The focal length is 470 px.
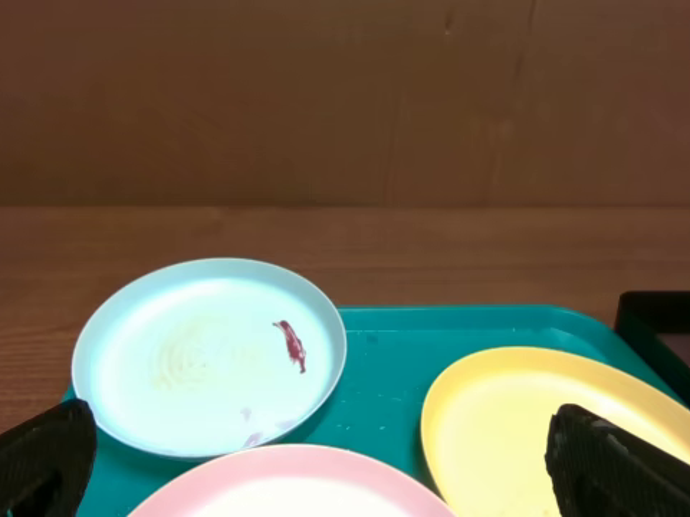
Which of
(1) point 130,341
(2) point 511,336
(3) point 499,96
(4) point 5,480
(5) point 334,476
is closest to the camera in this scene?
(4) point 5,480

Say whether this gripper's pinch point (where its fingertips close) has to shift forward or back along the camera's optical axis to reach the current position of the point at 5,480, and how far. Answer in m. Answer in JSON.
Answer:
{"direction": "back", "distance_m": 0.029}

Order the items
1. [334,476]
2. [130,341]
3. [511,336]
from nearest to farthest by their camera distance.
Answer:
[334,476] < [130,341] < [511,336]

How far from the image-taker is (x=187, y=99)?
21.33 inches

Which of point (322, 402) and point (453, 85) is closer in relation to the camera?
point (322, 402)

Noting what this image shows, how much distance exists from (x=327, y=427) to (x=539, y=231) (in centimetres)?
40.9

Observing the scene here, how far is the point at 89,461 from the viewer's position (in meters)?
0.091

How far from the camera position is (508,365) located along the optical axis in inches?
13.63

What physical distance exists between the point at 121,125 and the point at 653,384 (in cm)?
58.8

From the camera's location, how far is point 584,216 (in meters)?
0.644

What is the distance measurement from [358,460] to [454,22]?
48.1 cm

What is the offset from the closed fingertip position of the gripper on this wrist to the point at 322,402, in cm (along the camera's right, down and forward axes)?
(-0.9, 5.5, 19.3)

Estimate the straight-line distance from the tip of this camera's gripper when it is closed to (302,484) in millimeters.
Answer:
180

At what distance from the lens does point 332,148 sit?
0.591m

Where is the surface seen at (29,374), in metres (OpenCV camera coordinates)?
(-0.225, 0.082, 0.319)

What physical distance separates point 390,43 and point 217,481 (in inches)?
18.87

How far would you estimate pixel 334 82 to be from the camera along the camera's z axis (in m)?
0.549

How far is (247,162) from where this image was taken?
588 mm

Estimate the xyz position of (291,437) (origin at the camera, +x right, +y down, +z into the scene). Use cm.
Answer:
(-3.4, 11.2, 28.9)

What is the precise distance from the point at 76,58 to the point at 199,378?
412mm

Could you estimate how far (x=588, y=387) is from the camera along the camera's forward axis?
33.9cm

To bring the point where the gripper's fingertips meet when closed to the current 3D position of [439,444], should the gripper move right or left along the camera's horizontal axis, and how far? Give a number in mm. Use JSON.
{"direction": "right", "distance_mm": 63}

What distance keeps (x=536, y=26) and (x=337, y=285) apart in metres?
0.383

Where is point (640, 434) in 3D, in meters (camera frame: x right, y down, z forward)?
(0.191, 0.114, 0.309)

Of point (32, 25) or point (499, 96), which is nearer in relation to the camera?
point (32, 25)

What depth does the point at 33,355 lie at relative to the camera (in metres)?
0.336
